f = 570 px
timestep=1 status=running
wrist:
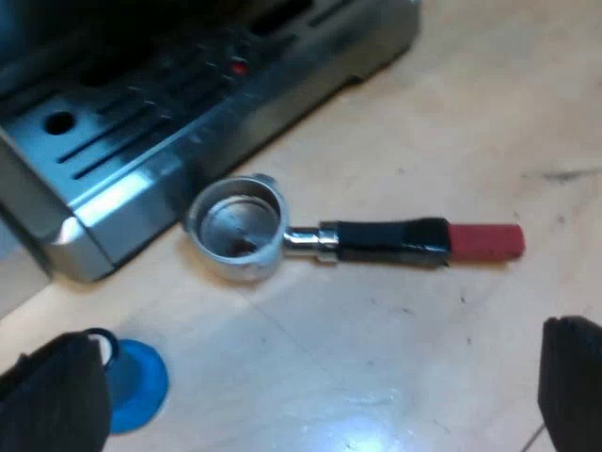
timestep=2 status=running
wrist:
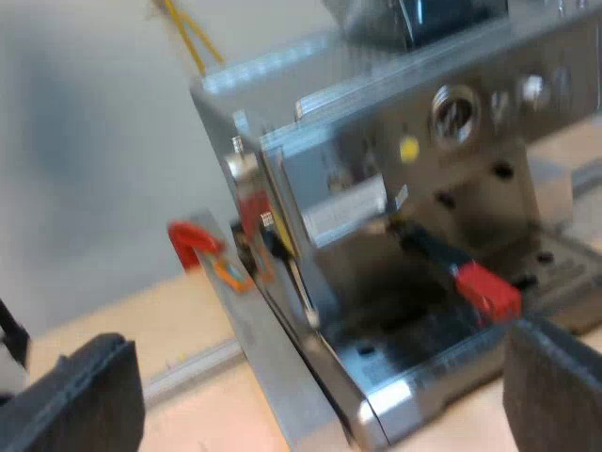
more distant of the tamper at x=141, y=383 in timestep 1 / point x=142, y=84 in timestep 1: point x=142, y=84 in timestep 1
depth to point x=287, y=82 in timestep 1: 37.5 cm
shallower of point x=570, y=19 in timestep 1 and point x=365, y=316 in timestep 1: point x=365, y=316 in timestep 1
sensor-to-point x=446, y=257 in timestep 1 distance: 35.7 cm
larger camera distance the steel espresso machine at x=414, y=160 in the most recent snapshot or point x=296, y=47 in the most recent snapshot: point x=296, y=47 in the most recent snapshot
